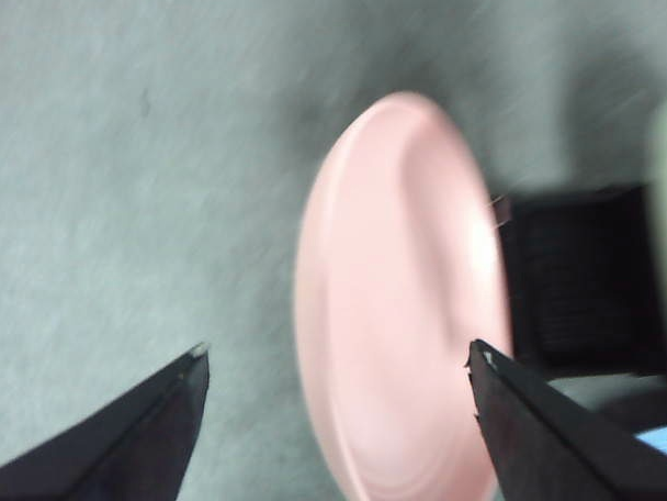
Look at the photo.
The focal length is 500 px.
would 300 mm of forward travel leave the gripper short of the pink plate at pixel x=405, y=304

no

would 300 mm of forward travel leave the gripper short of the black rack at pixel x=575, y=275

no

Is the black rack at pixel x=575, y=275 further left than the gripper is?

no

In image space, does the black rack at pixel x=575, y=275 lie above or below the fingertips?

above

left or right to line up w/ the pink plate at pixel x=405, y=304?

right

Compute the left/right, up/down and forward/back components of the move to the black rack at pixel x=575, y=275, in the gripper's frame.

148 mm right, then 63 mm down, then 185 mm forward

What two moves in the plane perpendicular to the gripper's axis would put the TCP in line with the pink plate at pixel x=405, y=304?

33 mm right, then 54 mm down

